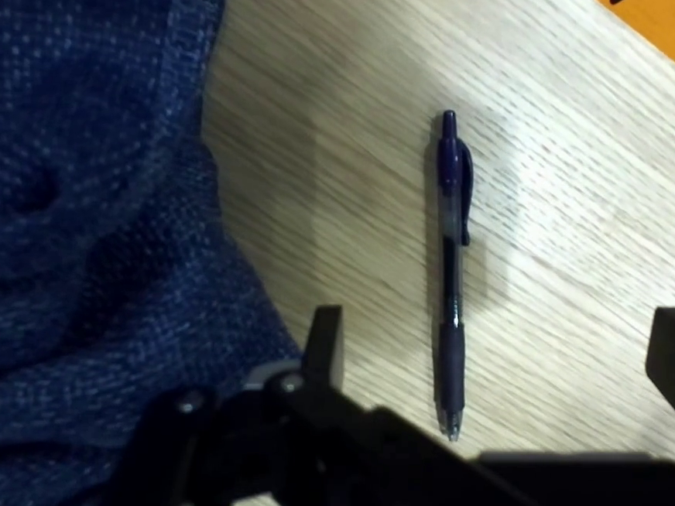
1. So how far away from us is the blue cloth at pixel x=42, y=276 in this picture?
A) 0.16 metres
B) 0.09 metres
A)
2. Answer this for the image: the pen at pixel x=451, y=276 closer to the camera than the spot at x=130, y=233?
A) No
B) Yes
A)
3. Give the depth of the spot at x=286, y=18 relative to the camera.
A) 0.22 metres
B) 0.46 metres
A)
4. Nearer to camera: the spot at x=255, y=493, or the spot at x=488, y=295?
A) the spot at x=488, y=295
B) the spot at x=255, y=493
B)
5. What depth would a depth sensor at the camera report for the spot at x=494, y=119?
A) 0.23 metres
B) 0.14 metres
A)
